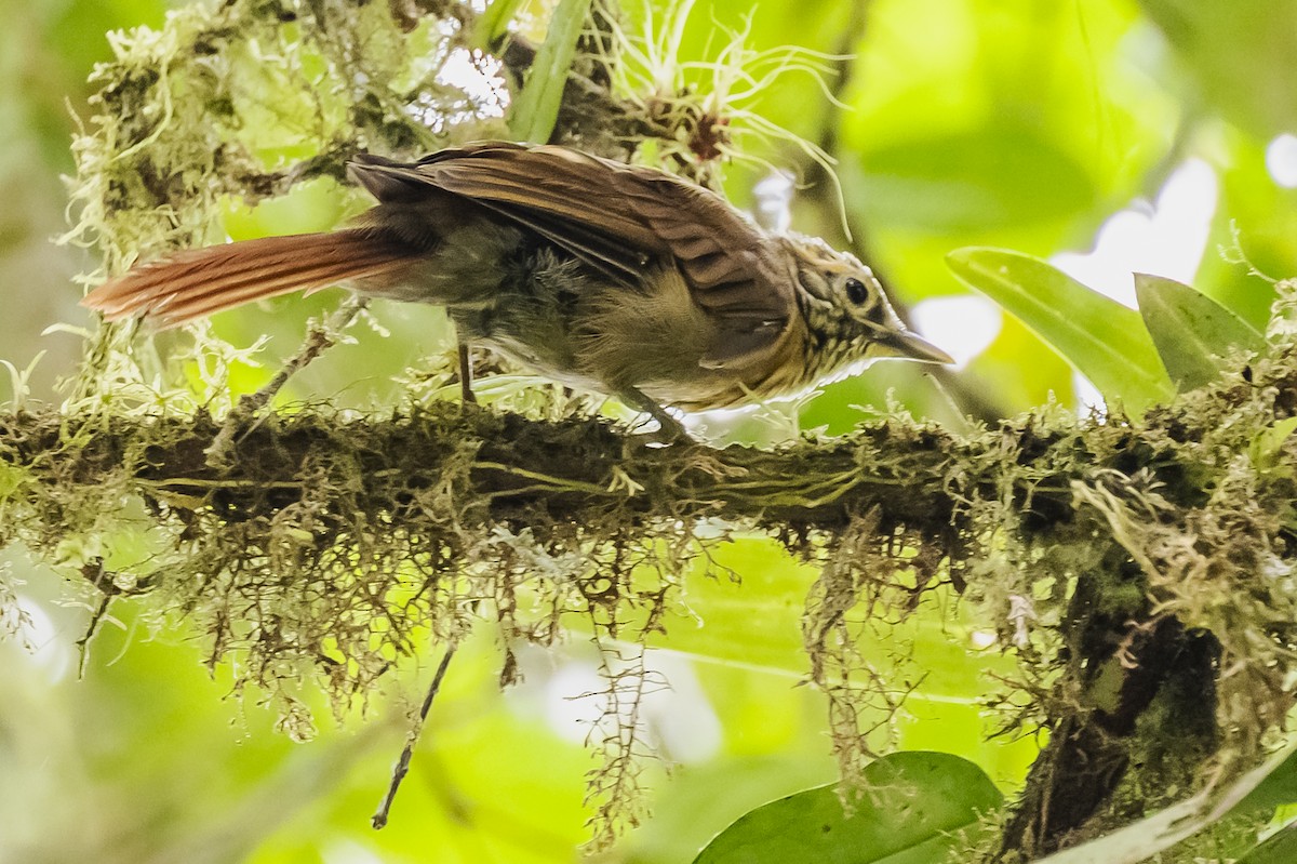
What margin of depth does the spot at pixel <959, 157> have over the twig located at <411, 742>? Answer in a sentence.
The extra depth of the spot at pixel <959, 157> over the twig located at <411, 742> is 93 mm.

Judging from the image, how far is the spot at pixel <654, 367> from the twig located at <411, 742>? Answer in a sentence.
Measured point to point, the spot at pixel <654, 367> and the twig located at <411, 742> are 89 mm apart.

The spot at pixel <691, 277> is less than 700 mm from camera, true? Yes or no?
yes

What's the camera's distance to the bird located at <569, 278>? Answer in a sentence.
The bird located at <569, 278> appears at a camera distance of 280 mm.

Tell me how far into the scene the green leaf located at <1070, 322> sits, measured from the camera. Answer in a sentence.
The depth at the green leaf located at <1070, 322> is 282 mm.

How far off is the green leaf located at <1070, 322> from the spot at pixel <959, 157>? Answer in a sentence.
The actual distance between the spot at pixel <959, 157> and the green leaf located at <1070, 322> is close to 91 mm.

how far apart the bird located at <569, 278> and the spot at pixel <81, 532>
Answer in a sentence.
As the crow flies, the bird located at <569, 278> to the spot at pixel <81, 532> is 105 mm.

